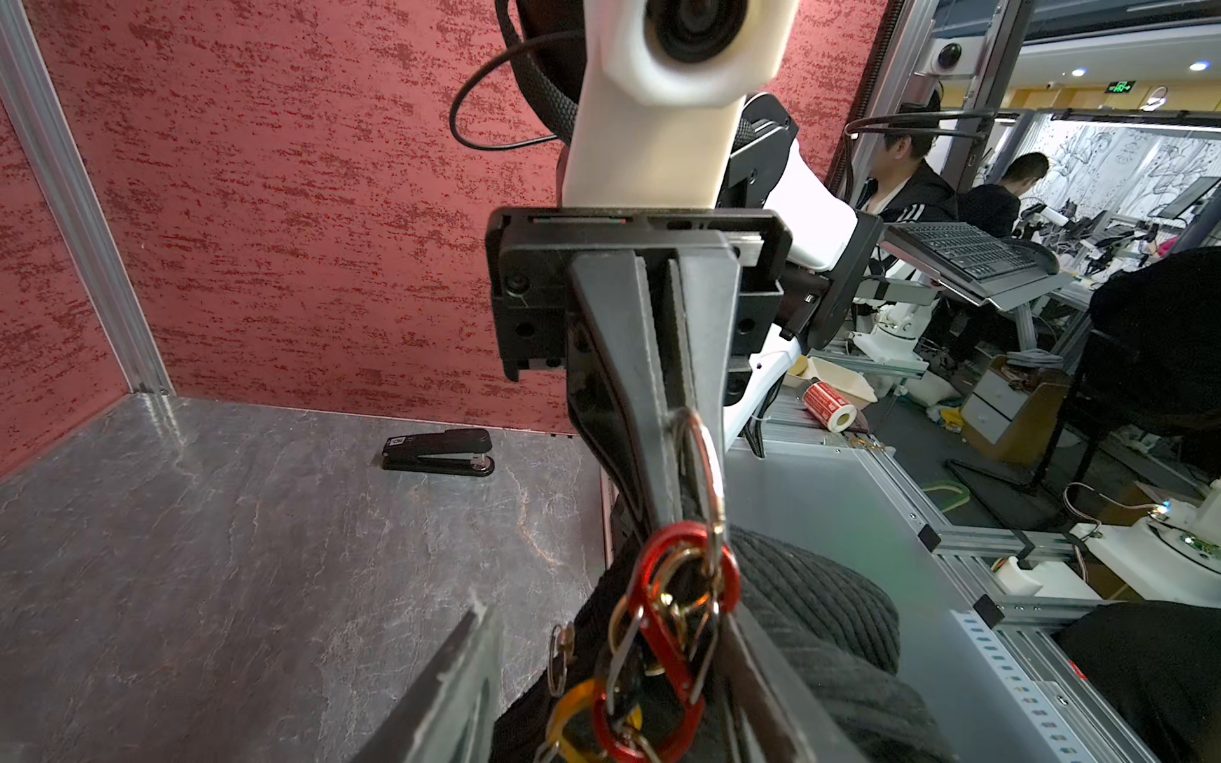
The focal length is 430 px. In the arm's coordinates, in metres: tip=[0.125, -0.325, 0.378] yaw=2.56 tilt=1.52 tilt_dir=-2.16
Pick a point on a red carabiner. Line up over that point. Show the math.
Red carabiner: at (666, 634)
Going straight down, the gripper lands at: (606, 620)
Gap right in the image ≈ 0.011 m
Gap up in the image ≈ -0.006 m
Image right, in the arm's axes = (cos(yaw), sin(yaw)) = (cos(2.56), sin(2.56)) = (-0.836, 0.549)
Image up, in the arm's axes = (-sin(yaw), cos(yaw)) = (-0.549, -0.836)
Move = gap right × image right + gap up × image up = 0.011 × (-0.836, 0.549) + (-0.006) × (-0.549, -0.836) = (-0.006, 0.011) m
Goal = tip + move = (0.125, -0.325) + (-0.006, 0.011) = (0.119, -0.314) m
Length of the move = √((-0.006)² + 0.011²) = 0.013 m
Lined up to begin with (within 0.02 m)? 0.013 < 0.02, so yes
